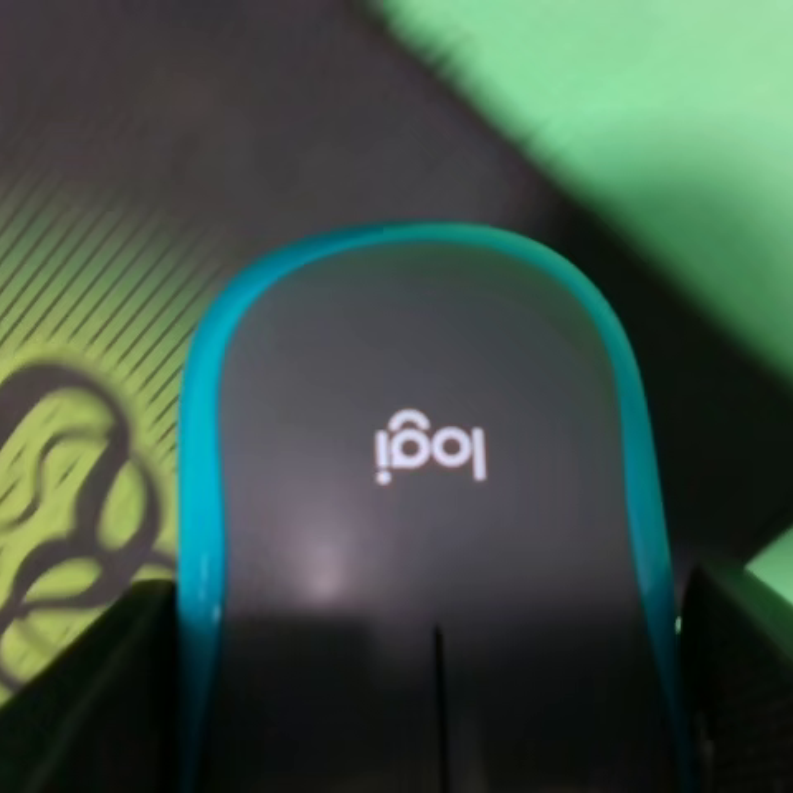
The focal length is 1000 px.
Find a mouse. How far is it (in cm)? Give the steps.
Location: (425, 579)
Endpoints: (179, 508), (661, 508)
Apparent size = 661 - 179 = 482 px
True size ≈ 5.1 cm
Distance from the camera = focal length × true size / apparent size = 1000 × 5.1 / 482 = 10.6 cm
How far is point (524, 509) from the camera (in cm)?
10.0
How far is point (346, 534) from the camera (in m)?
0.099
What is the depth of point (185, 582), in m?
0.102
